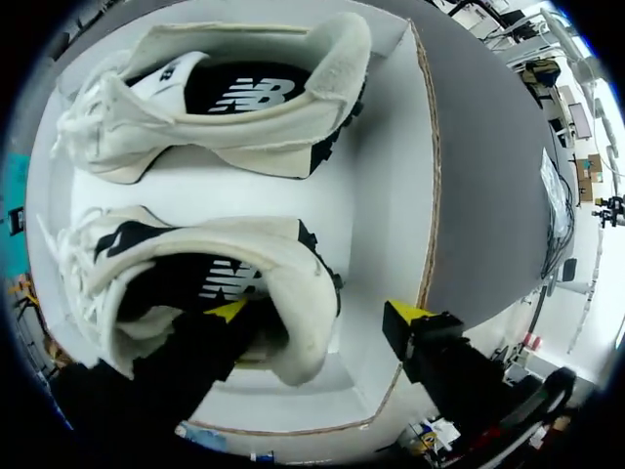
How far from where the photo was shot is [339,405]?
0.114m

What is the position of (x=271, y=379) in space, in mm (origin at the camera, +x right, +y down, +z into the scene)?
(-37, 123, 134)

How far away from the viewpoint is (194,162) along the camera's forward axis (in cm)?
15.3

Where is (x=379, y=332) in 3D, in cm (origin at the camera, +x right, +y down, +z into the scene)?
(4.3, 7.1, 12.5)

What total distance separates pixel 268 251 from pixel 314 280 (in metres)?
0.024

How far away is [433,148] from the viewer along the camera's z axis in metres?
0.086

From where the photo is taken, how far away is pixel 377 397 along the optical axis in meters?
0.107

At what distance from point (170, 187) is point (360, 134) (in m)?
0.180

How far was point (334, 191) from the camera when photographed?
0.177 m

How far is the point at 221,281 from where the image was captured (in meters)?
0.127

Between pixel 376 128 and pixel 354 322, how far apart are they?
162 mm

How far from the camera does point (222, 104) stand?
116mm

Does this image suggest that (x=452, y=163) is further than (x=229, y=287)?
Yes

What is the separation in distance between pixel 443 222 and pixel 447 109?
0.159 m

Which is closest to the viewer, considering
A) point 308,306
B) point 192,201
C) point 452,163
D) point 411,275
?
point 308,306

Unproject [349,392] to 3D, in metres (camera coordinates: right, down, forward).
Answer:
(0.027, 0.134, 0.130)

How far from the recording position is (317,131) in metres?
0.110

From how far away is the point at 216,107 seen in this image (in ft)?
0.379

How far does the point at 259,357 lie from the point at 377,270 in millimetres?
95

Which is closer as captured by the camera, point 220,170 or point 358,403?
point 358,403

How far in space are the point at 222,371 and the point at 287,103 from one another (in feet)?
0.398

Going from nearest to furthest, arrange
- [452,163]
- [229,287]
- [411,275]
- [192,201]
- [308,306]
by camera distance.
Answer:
1. [308,306]
2. [411,275]
3. [229,287]
4. [192,201]
5. [452,163]

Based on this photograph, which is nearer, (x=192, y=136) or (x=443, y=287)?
(x=192, y=136)
